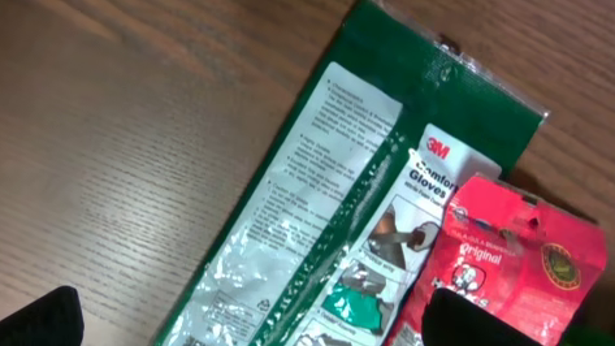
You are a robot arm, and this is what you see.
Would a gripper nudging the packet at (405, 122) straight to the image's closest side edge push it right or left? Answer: right
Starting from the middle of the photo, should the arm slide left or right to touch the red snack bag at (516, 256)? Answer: right
